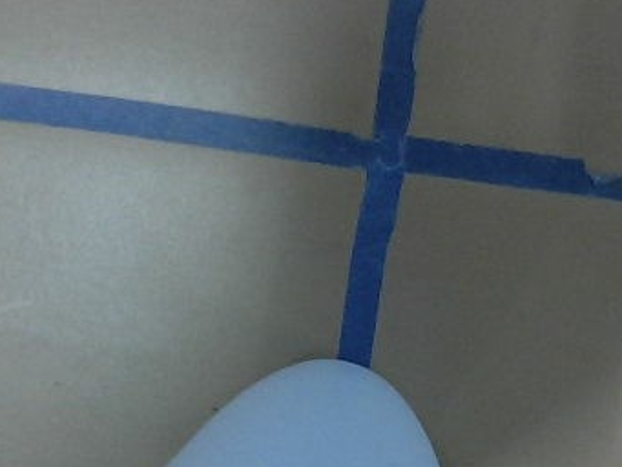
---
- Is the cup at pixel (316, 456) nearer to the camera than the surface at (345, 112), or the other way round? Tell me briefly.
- The cup at pixel (316, 456) is the nearer one.
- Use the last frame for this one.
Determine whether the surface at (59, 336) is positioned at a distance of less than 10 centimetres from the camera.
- No.
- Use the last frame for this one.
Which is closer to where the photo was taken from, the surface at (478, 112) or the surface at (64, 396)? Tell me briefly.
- I'd say the surface at (478, 112).
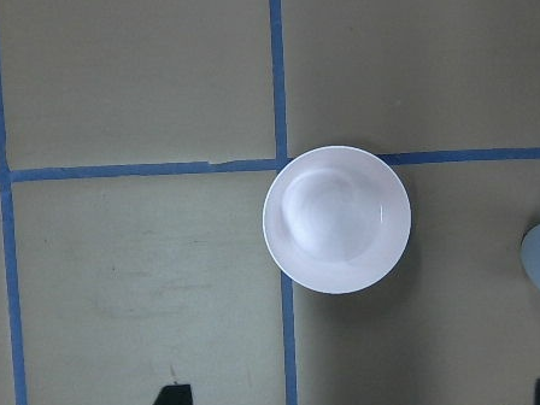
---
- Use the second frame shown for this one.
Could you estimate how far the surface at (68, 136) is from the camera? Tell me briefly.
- It's roughly 50.7 centimetres from the lens.
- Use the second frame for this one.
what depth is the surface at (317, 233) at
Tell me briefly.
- Around 49.8 centimetres.
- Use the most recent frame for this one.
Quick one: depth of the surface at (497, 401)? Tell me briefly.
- Estimated at 51.1 centimetres.
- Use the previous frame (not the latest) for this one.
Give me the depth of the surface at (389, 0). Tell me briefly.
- Looks like 22.0 centimetres.
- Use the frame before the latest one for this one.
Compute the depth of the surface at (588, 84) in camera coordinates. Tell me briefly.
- Approximately 21.7 centimetres.
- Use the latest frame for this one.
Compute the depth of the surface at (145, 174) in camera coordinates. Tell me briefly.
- It's 50.6 centimetres away.
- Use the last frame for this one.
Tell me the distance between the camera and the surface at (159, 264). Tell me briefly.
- It's 51.5 centimetres away.
